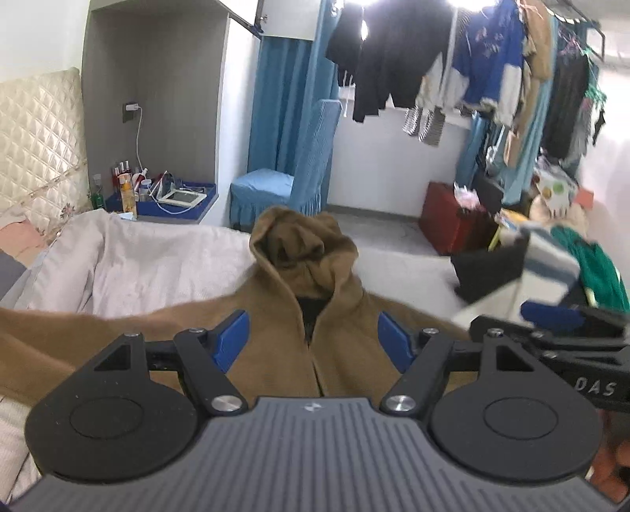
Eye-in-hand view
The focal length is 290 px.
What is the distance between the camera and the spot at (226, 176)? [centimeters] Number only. 149.0
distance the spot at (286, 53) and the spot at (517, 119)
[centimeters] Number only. 153.7
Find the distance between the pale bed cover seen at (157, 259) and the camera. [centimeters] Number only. 65.6
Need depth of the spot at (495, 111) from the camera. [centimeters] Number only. 107.4
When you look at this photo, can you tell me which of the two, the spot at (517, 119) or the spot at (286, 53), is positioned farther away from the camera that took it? spot at (286, 53)
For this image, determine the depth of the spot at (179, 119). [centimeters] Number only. 117.2
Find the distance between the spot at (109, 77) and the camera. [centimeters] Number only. 85.6
